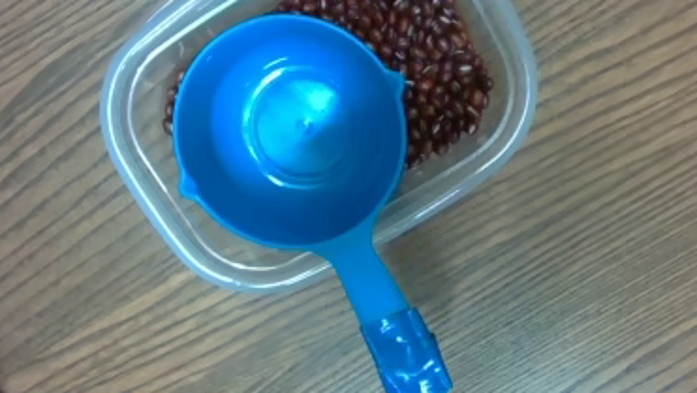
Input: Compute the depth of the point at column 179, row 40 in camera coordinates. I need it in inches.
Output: The depth is 9.0 in.
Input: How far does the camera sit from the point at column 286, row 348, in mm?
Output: Roughly 328 mm.
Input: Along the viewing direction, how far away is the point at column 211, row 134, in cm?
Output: 25.6 cm or so.
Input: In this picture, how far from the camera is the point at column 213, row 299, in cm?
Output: 32.3 cm or so.
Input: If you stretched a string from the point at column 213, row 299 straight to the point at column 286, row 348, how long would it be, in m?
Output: Around 0.047 m, point to point.
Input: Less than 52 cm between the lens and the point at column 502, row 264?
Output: Yes
